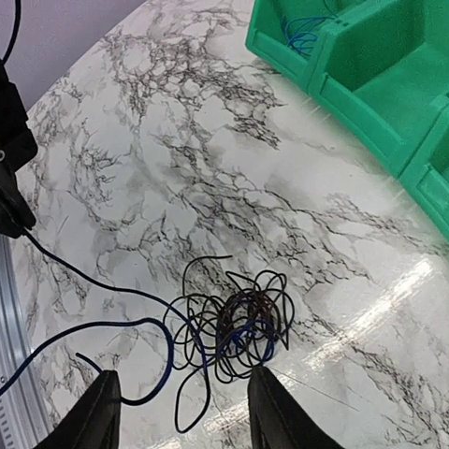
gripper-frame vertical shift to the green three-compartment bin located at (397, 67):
119 millimetres up
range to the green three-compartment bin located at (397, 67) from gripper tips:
349 millimetres
